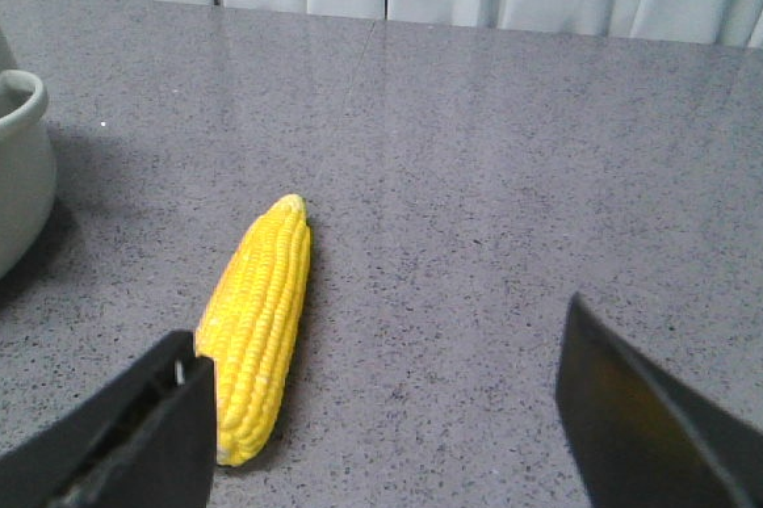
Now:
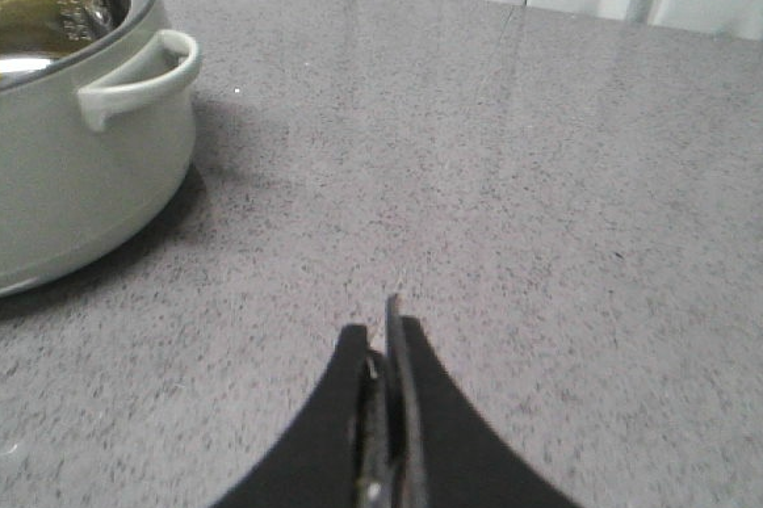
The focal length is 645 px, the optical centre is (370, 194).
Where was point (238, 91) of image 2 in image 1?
[104, 124]
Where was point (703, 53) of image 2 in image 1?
[546, 51]
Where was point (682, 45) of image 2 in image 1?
[527, 45]
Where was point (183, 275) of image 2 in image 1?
[54, 315]
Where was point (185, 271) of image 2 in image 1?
[56, 310]
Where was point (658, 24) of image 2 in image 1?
[505, 28]
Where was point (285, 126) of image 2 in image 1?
[155, 155]
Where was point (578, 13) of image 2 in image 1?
[435, 23]
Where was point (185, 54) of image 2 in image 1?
[30, 92]
